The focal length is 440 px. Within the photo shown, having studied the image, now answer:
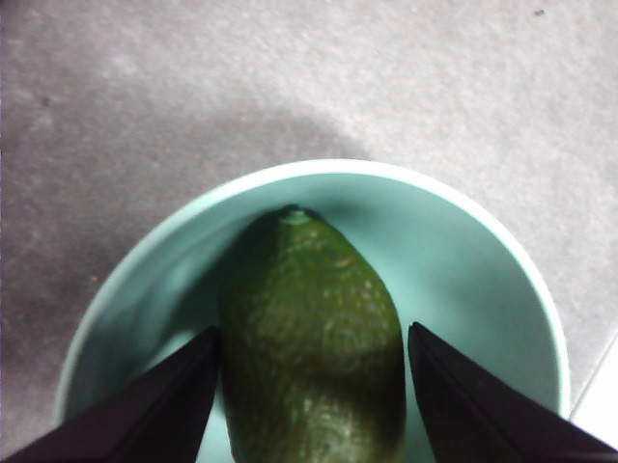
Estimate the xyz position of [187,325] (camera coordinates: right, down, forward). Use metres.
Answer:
(-0.041, 0.030, 0.140)

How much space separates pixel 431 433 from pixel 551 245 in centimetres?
10.9

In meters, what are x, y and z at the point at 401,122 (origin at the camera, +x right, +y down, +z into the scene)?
(0.032, -0.041, 0.163)

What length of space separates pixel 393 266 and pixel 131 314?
3.26 inches

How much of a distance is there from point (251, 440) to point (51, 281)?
87 millimetres

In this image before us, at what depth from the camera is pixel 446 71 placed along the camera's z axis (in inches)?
6.56

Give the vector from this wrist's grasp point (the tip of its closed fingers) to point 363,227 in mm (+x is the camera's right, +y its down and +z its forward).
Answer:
(14, -31, 15)

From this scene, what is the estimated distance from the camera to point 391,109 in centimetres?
16.3

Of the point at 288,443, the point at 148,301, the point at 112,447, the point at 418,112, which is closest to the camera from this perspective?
the point at 112,447

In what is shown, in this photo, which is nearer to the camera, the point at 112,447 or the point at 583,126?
the point at 112,447

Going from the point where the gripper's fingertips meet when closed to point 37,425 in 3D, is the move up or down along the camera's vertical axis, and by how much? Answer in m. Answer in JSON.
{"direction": "down", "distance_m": 0.033}

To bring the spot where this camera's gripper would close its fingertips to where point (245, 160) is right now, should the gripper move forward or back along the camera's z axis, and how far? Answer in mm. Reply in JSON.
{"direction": "forward", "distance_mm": 29}

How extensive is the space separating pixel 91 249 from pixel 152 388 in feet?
0.237

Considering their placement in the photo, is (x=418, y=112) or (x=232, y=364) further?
(x=418, y=112)

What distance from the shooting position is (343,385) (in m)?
0.095

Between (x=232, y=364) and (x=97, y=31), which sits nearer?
(x=232, y=364)

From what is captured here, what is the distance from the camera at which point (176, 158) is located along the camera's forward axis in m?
0.147

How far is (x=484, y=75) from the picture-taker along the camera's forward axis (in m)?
0.170

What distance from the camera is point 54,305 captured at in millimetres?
141

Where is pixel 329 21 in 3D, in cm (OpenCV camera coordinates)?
(0.5, -7.5, 15.7)

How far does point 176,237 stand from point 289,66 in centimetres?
8.5

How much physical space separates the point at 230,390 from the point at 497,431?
61 mm

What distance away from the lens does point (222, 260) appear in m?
0.134

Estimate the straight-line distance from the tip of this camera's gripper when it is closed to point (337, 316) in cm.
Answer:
2.7

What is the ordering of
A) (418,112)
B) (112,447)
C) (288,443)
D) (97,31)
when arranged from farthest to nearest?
1. (418,112)
2. (97,31)
3. (288,443)
4. (112,447)

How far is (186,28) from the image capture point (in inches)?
5.77

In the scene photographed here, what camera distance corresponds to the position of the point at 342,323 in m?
0.099
